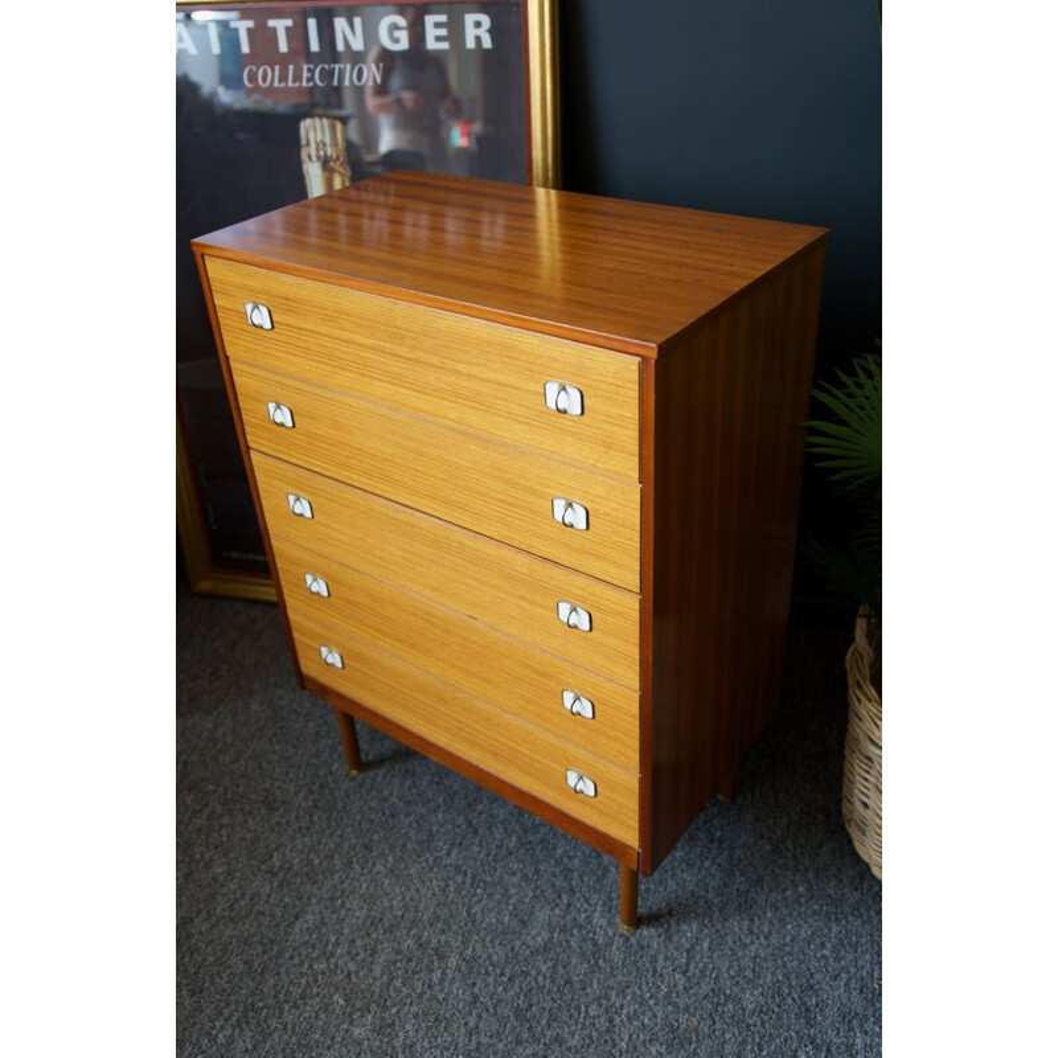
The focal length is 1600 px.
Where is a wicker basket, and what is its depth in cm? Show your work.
Position in the image: (865, 743)
Edges: (865, 606), (873, 873)
Size in the image = sqrt((873 - 865)^2 + (873 - 606)^2) = 267 px
Physical size: about 37.7 cm
Distance from the camera = focal length * physical size / size in the image = 1600 * 37.7 / 267 = 225.9 cm
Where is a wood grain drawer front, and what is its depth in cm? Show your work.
Position in the image: (434, 365)
Edges: (216, 298), (636, 425)
Size in the image = sqrt((636 - 216)^2 + (425 - 298)^2) = 439 px
Physical size: about 54.5 cm
Distance from the camera = focal length * physical size / size in the image = 1600 * 54.5 / 439 = 198.6 cm
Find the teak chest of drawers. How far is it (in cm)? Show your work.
Position in the image: (527, 479)
Edges: (378, 177), (691, 817)
Size in the image = sqrt((691 - 378)^2 + (817 - 177)^2) = 712 px
Physical size: about 92.9 cm
Distance from the camera = focal length * physical size / size in the image = 1600 * 92.9 / 712 = 208.8 cm
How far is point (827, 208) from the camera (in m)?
2.439
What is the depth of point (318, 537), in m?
2.311
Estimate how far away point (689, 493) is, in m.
1.944
